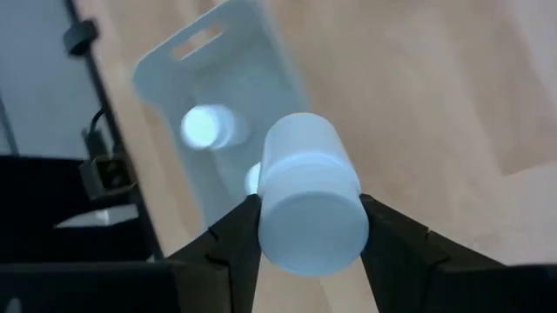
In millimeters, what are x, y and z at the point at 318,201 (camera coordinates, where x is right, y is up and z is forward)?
(12, -13, 88)

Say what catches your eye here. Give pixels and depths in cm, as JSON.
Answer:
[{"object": "bottle", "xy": [309, 196], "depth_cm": 8.8}]

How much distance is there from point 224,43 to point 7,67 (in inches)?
15.24

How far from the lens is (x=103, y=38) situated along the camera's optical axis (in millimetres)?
366

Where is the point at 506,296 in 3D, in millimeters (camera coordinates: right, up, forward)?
(33, -20, 41)

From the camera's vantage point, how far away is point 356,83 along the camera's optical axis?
0.889 ft

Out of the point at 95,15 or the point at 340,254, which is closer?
the point at 340,254

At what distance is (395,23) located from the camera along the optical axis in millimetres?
254

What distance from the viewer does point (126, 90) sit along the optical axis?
1.183ft

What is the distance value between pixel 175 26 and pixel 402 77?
0.258 metres

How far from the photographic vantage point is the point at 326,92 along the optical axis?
281mm

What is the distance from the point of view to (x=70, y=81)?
0.388m

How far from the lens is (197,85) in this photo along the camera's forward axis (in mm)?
326

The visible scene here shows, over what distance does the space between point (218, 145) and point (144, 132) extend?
15.0 cm

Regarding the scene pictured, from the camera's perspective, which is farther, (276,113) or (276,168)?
(276,113)

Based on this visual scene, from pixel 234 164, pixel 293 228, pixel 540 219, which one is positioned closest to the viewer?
pixel 293 228

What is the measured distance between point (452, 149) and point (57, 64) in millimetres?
505

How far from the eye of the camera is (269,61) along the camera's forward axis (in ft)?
0.974
